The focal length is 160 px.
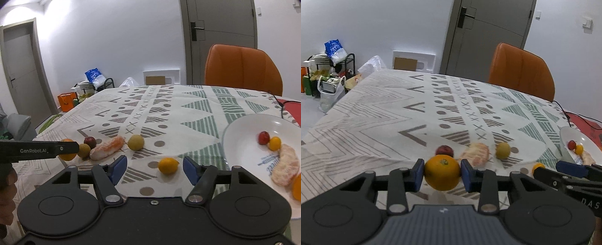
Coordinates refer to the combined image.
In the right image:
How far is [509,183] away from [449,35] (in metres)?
1.631

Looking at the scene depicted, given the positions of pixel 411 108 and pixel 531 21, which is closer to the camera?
pixel 411 108

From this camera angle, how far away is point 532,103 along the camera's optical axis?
476mm

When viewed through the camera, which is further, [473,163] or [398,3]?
[398,3]

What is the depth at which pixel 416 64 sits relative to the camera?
60.29 inches

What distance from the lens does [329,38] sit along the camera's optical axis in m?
1.193

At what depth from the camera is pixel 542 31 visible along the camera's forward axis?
1192 mm

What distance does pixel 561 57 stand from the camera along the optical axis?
991 millimetres

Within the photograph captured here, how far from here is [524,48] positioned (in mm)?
1532

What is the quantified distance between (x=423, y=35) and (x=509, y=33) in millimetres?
933

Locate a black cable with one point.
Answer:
[579, 115]

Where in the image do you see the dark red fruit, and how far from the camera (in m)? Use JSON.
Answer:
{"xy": [444, 150], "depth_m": 0.205}

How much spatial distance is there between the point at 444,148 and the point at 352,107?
0.195 metres

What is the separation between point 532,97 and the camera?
1.782 ft

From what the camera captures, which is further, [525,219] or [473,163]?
[473,163]

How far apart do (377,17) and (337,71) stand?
73.8 cm

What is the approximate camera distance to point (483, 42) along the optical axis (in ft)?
4.905

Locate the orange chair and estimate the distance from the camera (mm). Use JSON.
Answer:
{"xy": [521, 71], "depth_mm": 778}

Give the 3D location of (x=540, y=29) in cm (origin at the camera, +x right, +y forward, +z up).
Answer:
(93.5, 121.9, 95.7)

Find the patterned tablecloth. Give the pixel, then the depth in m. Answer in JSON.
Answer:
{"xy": [371, 119], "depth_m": 0.240}

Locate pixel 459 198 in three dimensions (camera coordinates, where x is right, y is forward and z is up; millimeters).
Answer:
(10, 170, -89)

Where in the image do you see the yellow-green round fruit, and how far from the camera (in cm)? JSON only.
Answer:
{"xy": [503, 150], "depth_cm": 23.2}
